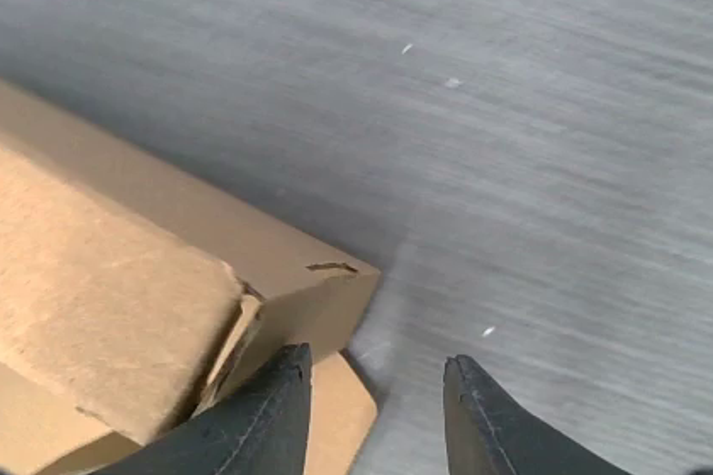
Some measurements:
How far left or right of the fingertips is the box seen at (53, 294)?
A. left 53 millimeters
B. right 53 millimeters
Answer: A.
